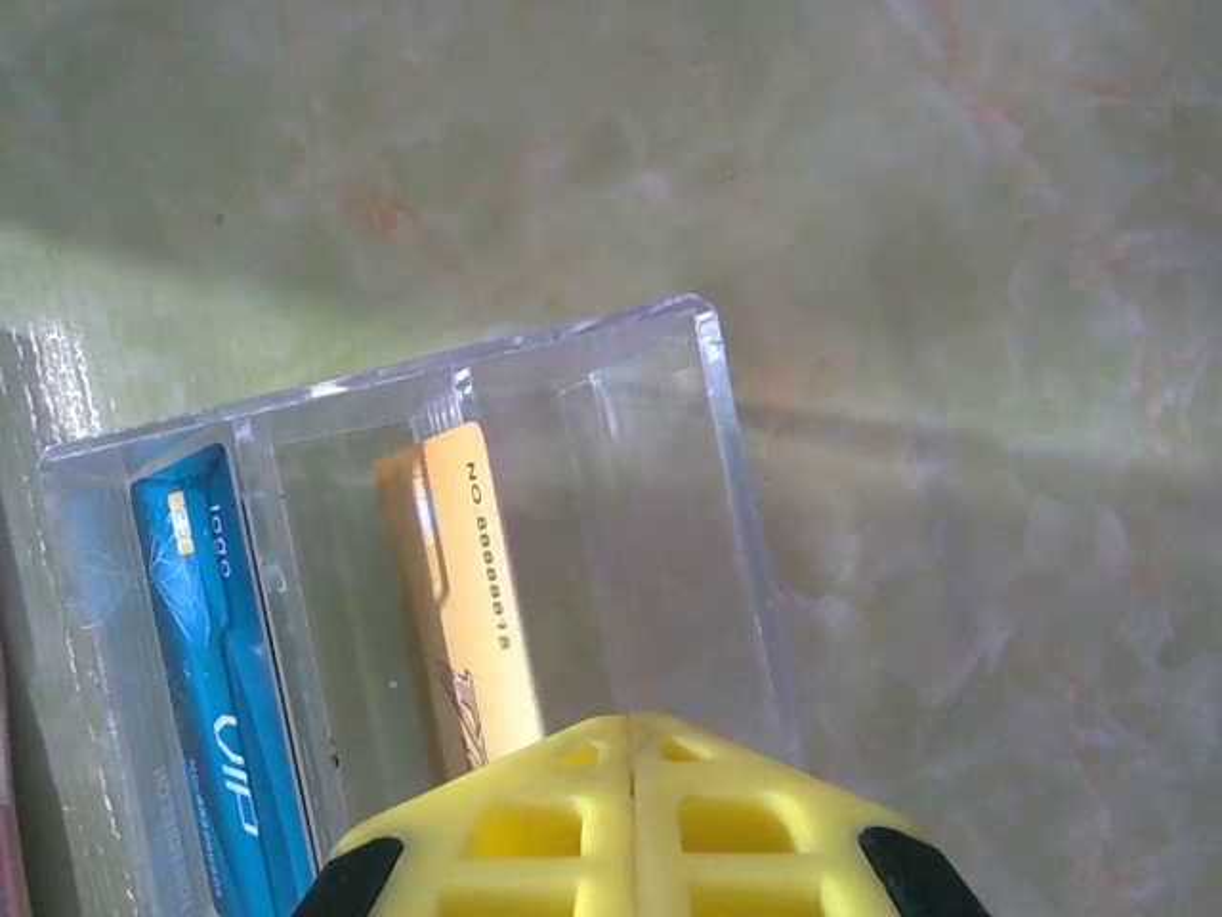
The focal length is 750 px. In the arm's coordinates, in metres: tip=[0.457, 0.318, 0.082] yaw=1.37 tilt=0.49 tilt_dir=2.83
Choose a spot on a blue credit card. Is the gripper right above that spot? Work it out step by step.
Blue credit card: at (203, 669)
Going straight down, the gripper lands at: (612, 650)
Offset right in the image ≈ -0.072 m
Offset up in the image ≈ 0.005 m (as if seen from straight overhead; perspective puts the point's pixel below the landing spot)
Image right, in the arm's axes = (cos(yaw), sin(yaw)) = (cos(1.37), sin(1.37)) = (0.199, 0.980)
Image up, in the arm's axes = (-sin(yaw), cos(yaw)) = (-0.980, 0.199)
Move = offset right × image right + offset up × image up = -0.072 × (0.199, 0.980) + 0.005 × (-0.980, 0.199) = (-0.019, -0.070) m
New position = tip + move = (0.457, 0.318) + (-0.019, -0.070) = (0.438, 0.248) m
Length of the move = √((-0.019)² + (-0.070)²) = 0.073 m
Lined up (within 0.02 m)? 0.073 ≥ 0.02, so no
